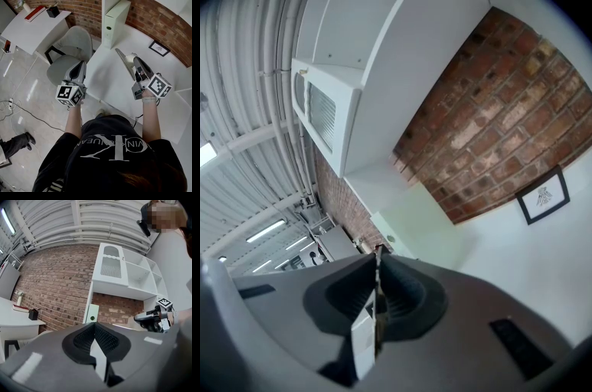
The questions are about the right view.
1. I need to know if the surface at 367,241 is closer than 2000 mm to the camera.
yes
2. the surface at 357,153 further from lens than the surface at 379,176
no
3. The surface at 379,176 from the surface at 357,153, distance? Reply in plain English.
Somewhere around 149 mm.
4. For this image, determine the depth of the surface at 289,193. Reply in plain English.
Maybe 2235 mm.
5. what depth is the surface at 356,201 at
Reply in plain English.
The surface at 356,201 sits about 1215 mm away.
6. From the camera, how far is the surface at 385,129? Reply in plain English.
Maybe 342 mm.
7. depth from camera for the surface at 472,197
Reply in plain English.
Close to 443 mm.
